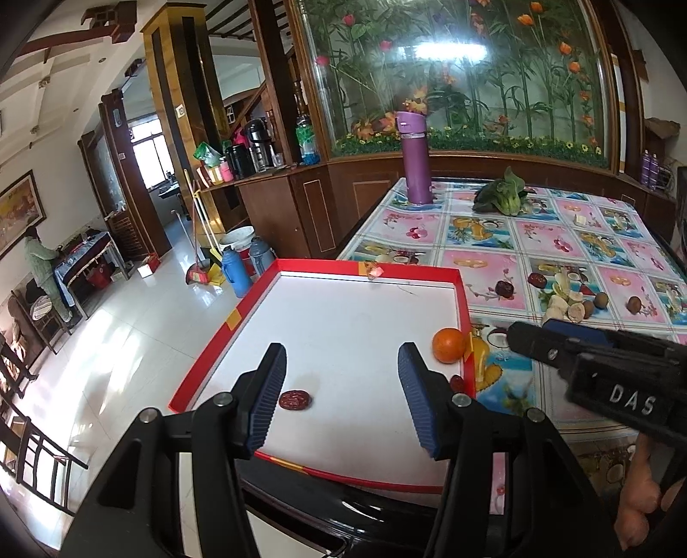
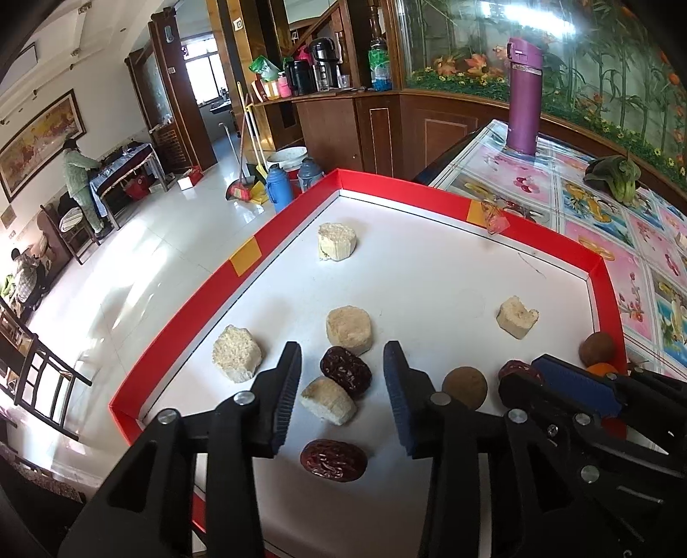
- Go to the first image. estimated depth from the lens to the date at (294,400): 0.209 m
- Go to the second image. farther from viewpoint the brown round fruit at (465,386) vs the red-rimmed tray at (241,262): the red-rimmed tray
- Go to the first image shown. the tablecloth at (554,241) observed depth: 0.367 m
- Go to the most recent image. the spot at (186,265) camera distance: 1.535 m
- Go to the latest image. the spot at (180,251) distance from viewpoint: 1.660 m
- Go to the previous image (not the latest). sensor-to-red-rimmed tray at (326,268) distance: 0.373 m
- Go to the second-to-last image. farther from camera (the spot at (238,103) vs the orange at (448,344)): the spot at (238,103)
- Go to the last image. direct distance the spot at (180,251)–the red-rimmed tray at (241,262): 1.866 m
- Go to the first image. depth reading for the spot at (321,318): 0.312 m
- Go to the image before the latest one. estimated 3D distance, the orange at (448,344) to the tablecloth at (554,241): 0.359 m
